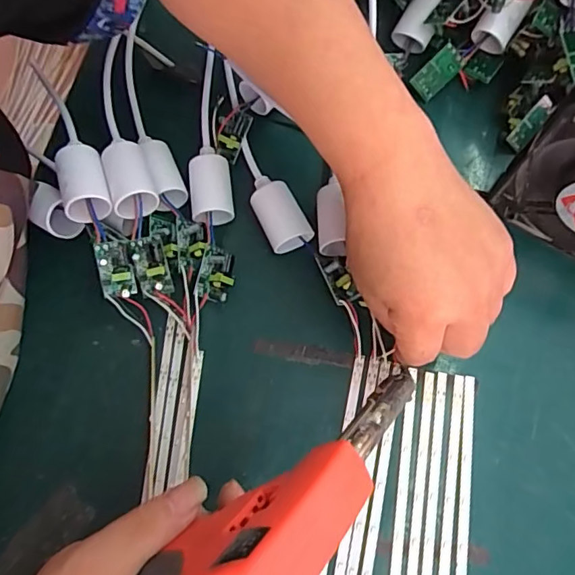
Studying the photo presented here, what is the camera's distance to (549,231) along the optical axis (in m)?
0.350

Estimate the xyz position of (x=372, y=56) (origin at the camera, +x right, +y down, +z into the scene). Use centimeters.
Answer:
(4.3, -11.7, 25.2)

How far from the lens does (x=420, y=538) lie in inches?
11.80

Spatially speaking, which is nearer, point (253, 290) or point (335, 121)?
point (335, 121)

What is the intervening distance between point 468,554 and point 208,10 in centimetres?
34.8

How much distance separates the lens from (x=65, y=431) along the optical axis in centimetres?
31.4

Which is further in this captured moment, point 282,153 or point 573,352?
point 282,153

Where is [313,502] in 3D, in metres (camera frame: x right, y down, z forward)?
(0.010, 0.084, 0.194)

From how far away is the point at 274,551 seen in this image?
175 mm

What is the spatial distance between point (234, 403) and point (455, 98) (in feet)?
0.922

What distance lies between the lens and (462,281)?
248 mm

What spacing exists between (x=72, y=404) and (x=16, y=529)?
0.252 feet

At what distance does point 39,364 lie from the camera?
0.321 meters

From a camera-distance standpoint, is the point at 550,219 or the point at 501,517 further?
the point at 550,219

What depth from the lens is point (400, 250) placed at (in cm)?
24.9

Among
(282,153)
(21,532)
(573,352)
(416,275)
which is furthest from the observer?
(282,153)

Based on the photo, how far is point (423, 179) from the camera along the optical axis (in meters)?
0.249

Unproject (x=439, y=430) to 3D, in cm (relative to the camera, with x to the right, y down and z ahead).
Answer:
(9.6, 9.1, 31.7)

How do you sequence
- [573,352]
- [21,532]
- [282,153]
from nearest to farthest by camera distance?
[21,532], [573,352], [282,153]

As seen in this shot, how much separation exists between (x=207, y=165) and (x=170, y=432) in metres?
0.179

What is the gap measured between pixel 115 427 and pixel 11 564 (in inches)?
3.73

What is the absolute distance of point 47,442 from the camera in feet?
1.021

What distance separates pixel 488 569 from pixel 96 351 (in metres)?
0.277
